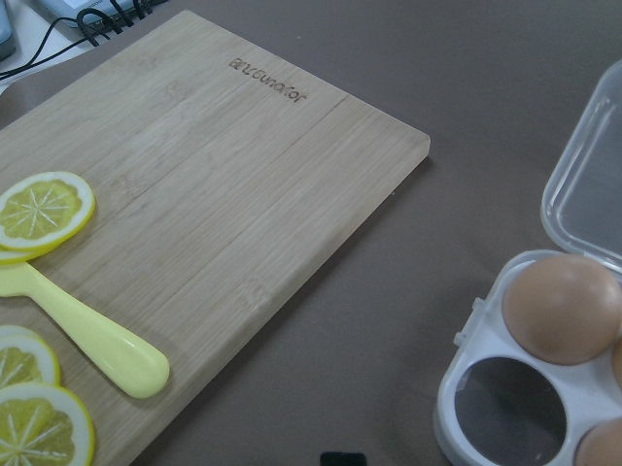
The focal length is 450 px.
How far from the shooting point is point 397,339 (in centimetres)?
22.6

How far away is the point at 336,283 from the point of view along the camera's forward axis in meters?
0.245

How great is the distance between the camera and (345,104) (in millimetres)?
294

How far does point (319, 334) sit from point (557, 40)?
0.284m

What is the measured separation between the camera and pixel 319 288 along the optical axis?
245 mm

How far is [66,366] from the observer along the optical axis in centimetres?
21.5

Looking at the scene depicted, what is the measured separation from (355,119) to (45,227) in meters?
0.191

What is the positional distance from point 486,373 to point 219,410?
12.8 centimetres

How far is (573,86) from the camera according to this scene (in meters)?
0.307

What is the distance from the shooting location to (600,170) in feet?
0.877

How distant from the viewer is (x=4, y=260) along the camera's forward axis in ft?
0.789

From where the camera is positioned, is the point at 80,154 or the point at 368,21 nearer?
the point at 80,154

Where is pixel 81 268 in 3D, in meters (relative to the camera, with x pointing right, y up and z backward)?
(-0.125, -0.018, -0.245)

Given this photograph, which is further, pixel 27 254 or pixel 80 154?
pixel 80 154

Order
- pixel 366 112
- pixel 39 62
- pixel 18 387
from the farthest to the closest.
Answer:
pixel 39 62 → pixel 366 112 → pixel 18 387

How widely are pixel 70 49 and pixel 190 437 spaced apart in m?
0.518

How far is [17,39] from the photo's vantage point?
590 mm

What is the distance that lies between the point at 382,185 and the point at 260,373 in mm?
122

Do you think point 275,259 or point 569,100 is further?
point 569,100

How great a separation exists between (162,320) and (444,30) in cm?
29.9

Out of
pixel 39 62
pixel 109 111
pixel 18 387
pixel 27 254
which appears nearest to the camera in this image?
pixel 18 387

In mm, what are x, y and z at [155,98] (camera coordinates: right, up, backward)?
(-108, 96, -315)

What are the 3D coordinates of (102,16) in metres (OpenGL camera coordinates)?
(-0.222, 0.234, -0.479)
